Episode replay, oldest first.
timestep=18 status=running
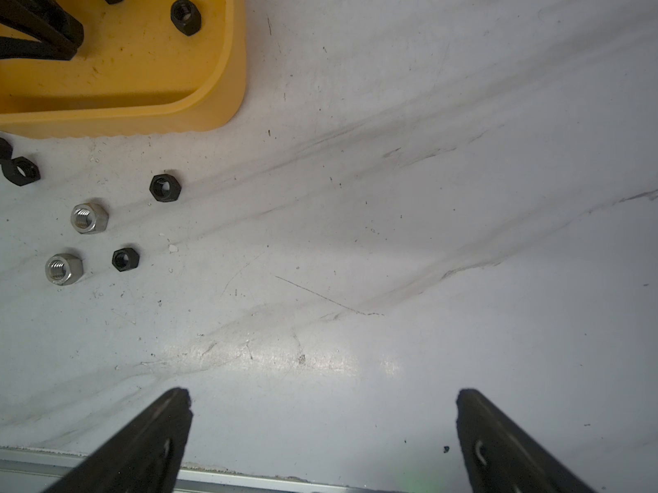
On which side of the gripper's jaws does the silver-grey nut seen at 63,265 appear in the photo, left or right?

Left.

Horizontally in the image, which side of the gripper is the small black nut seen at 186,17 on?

Left.

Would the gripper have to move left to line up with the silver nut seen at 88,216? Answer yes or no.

Yes.

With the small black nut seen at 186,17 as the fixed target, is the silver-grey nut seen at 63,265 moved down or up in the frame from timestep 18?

Up.

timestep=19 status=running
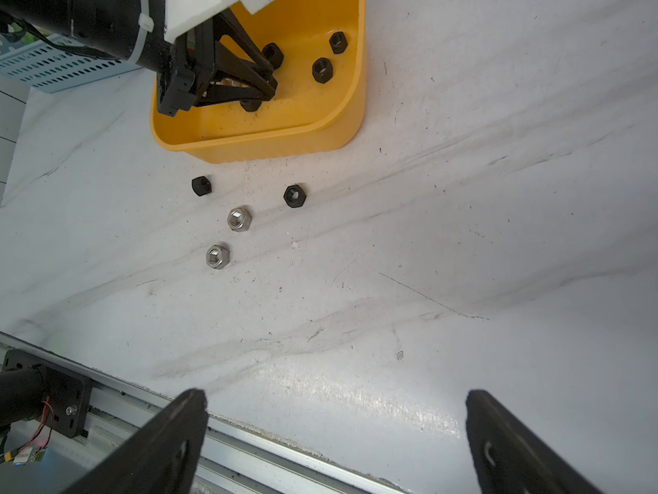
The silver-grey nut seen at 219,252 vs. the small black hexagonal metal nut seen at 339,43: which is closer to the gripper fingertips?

The silver-grey nut.

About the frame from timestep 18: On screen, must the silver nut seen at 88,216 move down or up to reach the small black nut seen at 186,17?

Up.

